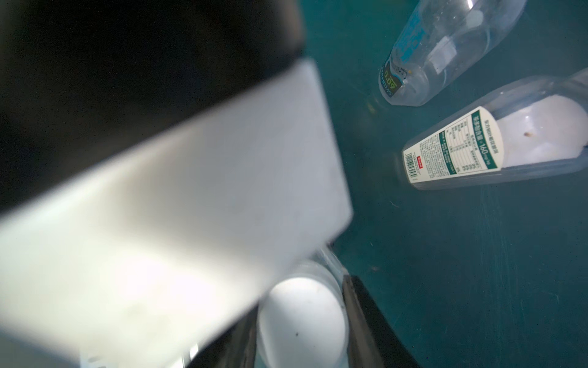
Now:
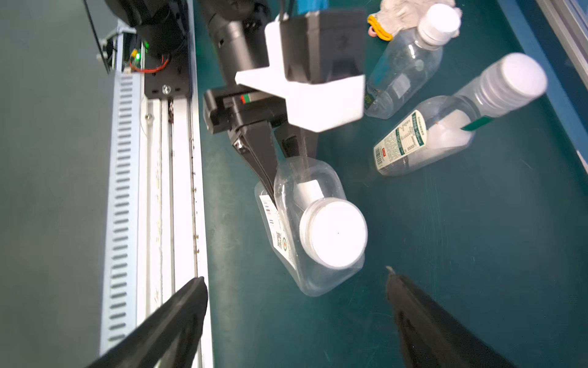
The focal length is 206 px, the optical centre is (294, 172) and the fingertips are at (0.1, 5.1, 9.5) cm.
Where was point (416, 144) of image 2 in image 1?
[481, 165]
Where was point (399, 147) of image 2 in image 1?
[446, 161]
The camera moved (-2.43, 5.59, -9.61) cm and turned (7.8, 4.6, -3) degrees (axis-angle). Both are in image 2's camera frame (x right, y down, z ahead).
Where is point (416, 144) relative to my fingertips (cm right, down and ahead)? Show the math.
Match in image 1: (481, 165)
Lens distortion: small
Corrected for the turn = (481, 165) rotated by (-7.8, -4.6, 3) degrees = (453, 202)
Shift in y = 202 - 144 = 58 px
Pixels from centre = 202 - 172 = 30 px
Depth = (focal length × move down - pixels from centre × move ahead) / shift = (206 × 5.59 - 30 × (-9.61)) / 58 = (1151.54 - (-288.3)) / 58 = 1439.84 / 58 = 24.8 cm
Right of the camera ≈ 14.7 cm
Down from the camera ≈ -3.0 cm
From the fingertips = (right, down, depth) - fingertips = (14.7, -3.0, 24.8) - (0.1, 5.1, 9.5) = (14.6, -8.1, 15.3) cm
Would the fingertips close on that exact spot? no
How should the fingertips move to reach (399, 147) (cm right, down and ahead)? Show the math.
Match in image 1: (446, 161)
Lens distortion: small
Corrected for the turn = (446, 161) rotated by (-7.8, -4.6, 3) degrees = (422, 196)
Shift in y = 196 - 147 = 49 px
Pixels from centre = 196 - 172 = 24 px
Depth = (focal length × move down - pixels from centre × move ahead) / shift = (206 × 5.59 - 24 × (-9.61)) / 49 = (1151.54 - (-230.64)) / 49 = 1382.18 / 49 = 28.2 cm
Right of the camera ≈ 14.3 cm
Down from the camera ≈ -3.2 cm
From the fingertips = (right, down, depth) - fingertips = (14.3, -3.2, 28.2) - (0.1, 5.1, 9.5) = (14.2, -8.3, 18.7) cm
Would the fingertips close on that exact spot? no
